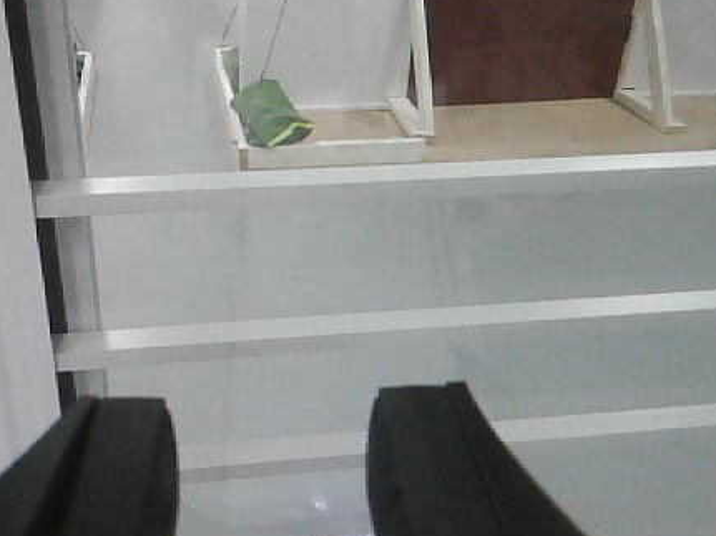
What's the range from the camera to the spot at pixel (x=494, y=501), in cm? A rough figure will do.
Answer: About 10 centimetres
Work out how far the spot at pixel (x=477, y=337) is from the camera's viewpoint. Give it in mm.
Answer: About 365 millimetres
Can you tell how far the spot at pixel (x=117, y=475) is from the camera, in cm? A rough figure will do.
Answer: About 9 centimetres
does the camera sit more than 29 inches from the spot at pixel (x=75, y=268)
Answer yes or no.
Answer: No
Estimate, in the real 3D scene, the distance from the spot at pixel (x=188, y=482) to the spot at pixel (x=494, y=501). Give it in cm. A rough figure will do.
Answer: About 30 centimetres
